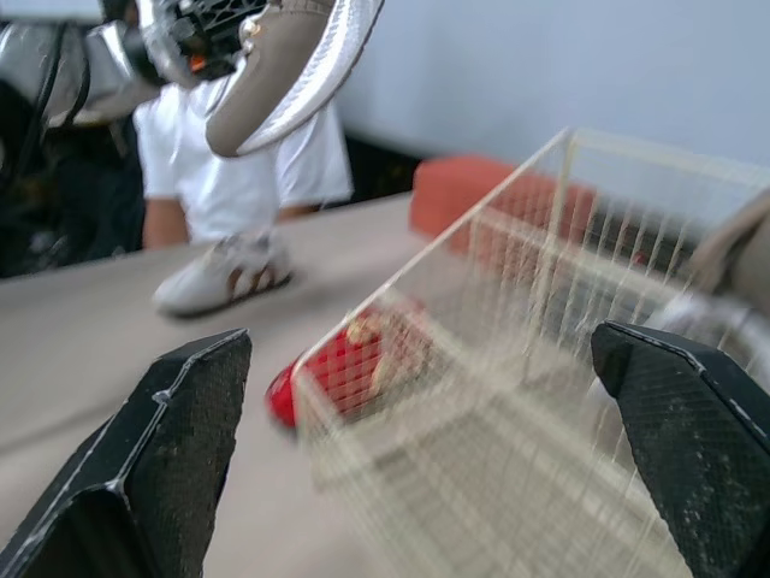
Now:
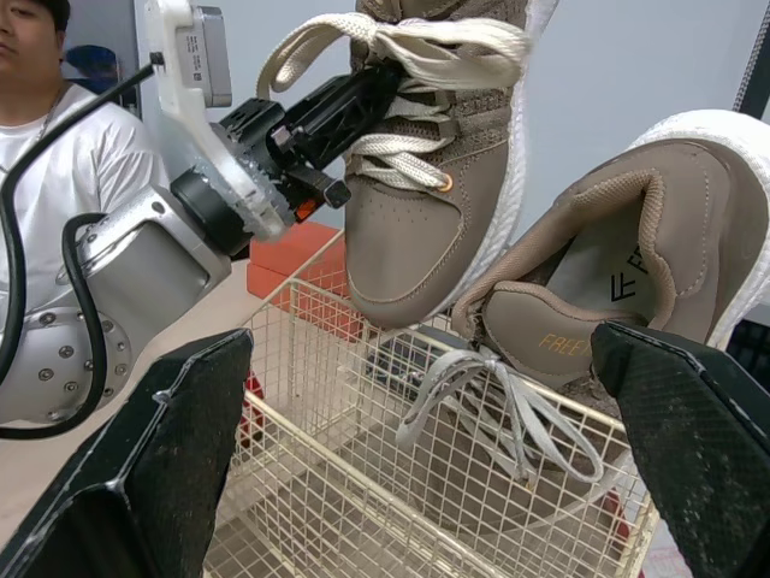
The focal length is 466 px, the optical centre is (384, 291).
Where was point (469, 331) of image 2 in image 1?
[714, 278]
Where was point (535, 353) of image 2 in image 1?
out of view
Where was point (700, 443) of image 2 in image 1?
on the gripper
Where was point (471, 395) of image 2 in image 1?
hidden
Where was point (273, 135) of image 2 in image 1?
moved
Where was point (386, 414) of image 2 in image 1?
[557, 363]
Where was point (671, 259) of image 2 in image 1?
out of view
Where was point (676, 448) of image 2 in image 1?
on the gripper
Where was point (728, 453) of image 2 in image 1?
on the gripper
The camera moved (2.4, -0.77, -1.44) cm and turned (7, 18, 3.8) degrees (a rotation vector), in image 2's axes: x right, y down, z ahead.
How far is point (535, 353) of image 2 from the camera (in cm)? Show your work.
Match in image 1: out of view, so can't triangulate
Depth by eye ≈ 19.7 cm
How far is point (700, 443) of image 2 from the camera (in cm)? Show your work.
Match in image 1: it moves with the camera, so can't triangulate
Depth by eye ≈ 6.8 cm
